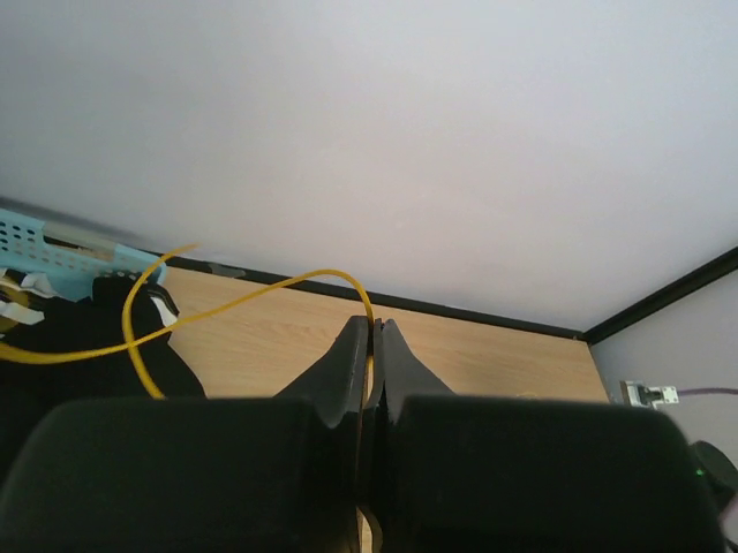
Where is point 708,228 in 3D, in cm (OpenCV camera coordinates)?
(60.2, -8.7, 79.2)

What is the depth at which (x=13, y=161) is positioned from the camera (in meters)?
0.528

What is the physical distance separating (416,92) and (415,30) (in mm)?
71

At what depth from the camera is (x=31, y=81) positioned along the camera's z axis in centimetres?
45.0

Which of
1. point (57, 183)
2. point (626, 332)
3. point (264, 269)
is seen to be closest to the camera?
point (57, 183)

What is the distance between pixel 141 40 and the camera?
429mm

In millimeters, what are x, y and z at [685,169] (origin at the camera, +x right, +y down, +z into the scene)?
(466, -159, 658)

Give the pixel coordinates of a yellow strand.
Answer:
[258,293]

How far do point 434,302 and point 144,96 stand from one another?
620 millimetres

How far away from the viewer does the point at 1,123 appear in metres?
0.486

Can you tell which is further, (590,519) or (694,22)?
(694,22)

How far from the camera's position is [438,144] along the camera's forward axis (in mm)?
574

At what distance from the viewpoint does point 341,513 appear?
0.066m

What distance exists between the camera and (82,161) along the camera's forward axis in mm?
538

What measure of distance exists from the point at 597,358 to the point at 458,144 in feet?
2.550

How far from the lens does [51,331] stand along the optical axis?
19.03 inches

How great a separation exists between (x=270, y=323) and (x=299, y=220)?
16.3 centimetres

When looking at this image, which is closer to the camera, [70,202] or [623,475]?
[623,475]
